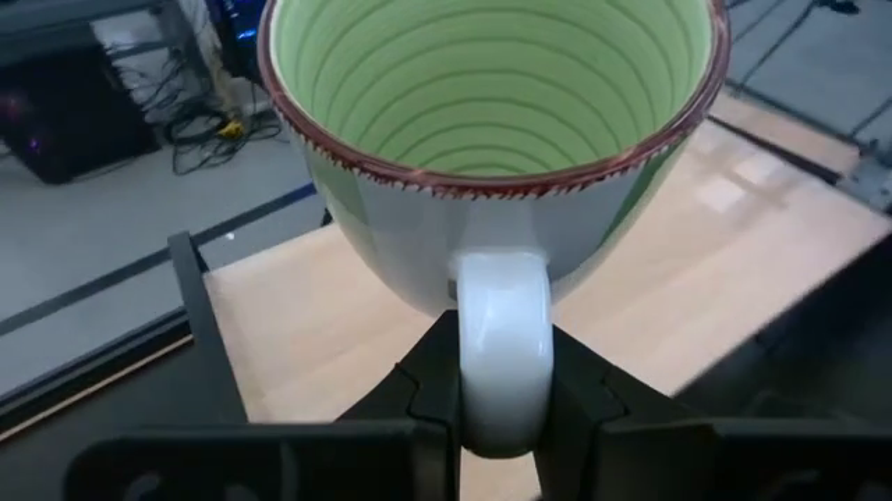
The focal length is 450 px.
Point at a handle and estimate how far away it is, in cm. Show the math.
Pixel: (506, 343)
Opposite edges: (502, 251), (511, 455)
Size in pixels = √((511 - 502)² + (455 - 251)²) = 204 px
True size ≈ 3.4 cm
Depth = focal length × true size / size in pixels = 450 × 3.4 / 204 = 7.5 cm
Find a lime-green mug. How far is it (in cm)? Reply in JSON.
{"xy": [494, 117], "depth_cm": 13.5}
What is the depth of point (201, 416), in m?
0.36
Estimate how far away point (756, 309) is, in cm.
24.9
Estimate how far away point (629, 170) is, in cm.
6.5
